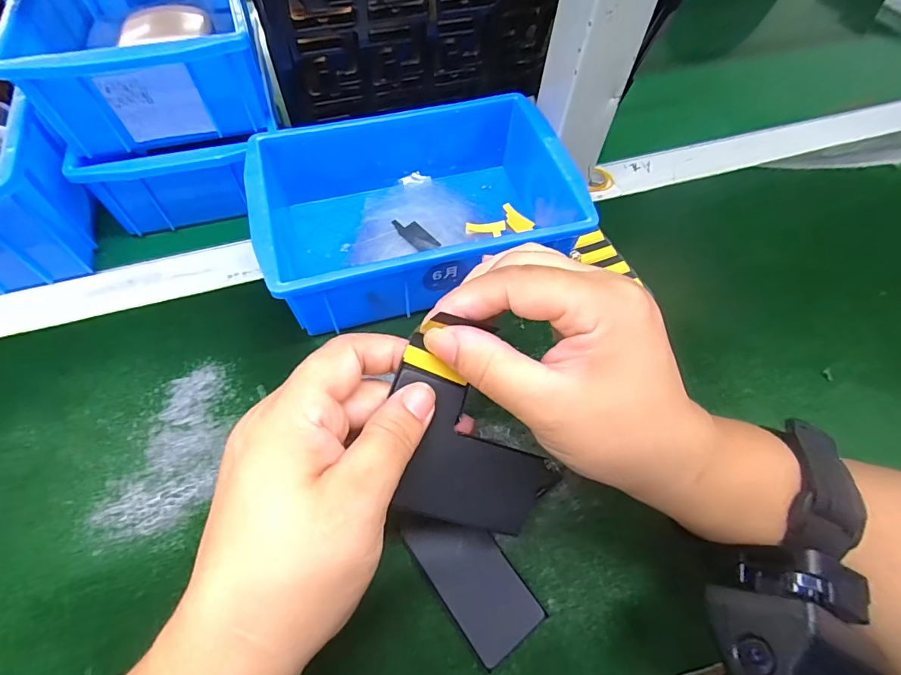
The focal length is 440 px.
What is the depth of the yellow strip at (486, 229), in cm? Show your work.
Edges: (465, 231), (506, 228)
True size: about 3.1 cm
Size in the image = sqrt((506 - 465)^2 + (231 - 228)^2) = 41 px
Depth = focal length * true size / size in the image = 440 * 3.1 / 41 = 33.3 cm
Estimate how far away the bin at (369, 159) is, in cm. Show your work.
Edges: (251, 246), (588, 190)
True size: about 23.7 cm
Size in the image = sqrt((588 - 251)^2 + (246 - 190)^2) = 342 px
Depth = focal length * true size / size in the image = 440 * 23.7 / 342 = 30.5 cm
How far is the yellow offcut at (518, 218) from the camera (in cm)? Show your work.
Edges: (502, 205), (533, 228)
True size: about 2.9 cm
Size in the image = sqrt((533 - 502)^2 + (228 - 205)^2) = 39 px
Depth = focal length * true size / size in the image = 440 * 2.9 / 39 = 32.7 cm
